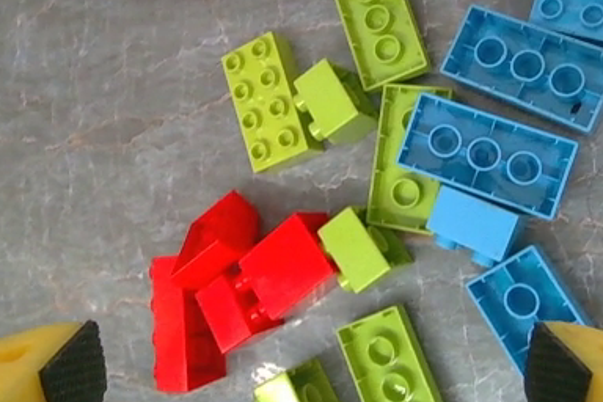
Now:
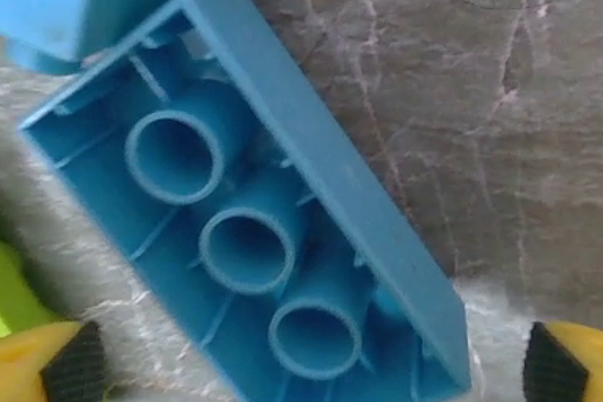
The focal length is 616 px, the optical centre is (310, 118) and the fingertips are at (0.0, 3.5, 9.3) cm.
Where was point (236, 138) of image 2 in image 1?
[542, 298]
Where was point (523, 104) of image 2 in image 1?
out of view
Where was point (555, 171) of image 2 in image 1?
out of view
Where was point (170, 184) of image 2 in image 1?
[517, 312]
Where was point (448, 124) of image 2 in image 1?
out of view
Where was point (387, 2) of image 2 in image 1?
[596, 257]
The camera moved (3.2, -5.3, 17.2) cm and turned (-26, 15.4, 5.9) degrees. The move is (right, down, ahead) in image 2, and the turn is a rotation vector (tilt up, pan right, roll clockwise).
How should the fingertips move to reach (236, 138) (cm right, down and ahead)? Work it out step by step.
In image 1: (542, 298)
Lens distortion: small
Corrected for the turn = (542, 298) rotated by (26, -15.4, -5.9) degrees = (363, -5)
Shift in y = -5 - 138 = -143 px
Pixels from centre = -5 - 118 = -123 px
Depth = (focal length * move down - pixels from centre * move ahead) / shift = (616 * (-5.3) - (-123) * 17.2) / (-143) = (-3264.8 - (-2115.6)) / (-143) = -1149.2 / (-143) = 8.0 cm
Right of the camera = (x - centre x) * depth / focal length = (236 - 310) * 8.0 / 616 = -1.0 cm
Down from the camera = (y - centre y) * depth / focal length = (138 - 118) * 8.0 / 616 = 0.3 cm
From the fingertips = (right, down, depth) - fingertips = (-1.0, 0.3, 8.0) - (0.0, 3.5, 9.3) = (-1.0, -3.2, -1.3) cm
Between the fingers? no
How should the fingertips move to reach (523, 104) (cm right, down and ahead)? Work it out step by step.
In image 1: out of view, so can't triangulate
Depth by eye ~ 9.1 cm
Right of the camera = (x - centre x) * depth / focal length = (523 - 310) * 9.1 / 616 = 3.1 cm
Down from the camera = (y - centre y) * depth / focal length = (104 - 118) * 9.1 / 616 = -0.2 cm
From the fingertips = (right, down, depth) - fingertips = (3.1, -0.2, 9.1) - (0.0, 3.5, 9.3) = (3.1, -3.7, -0.2) cm
Between the fingers? no
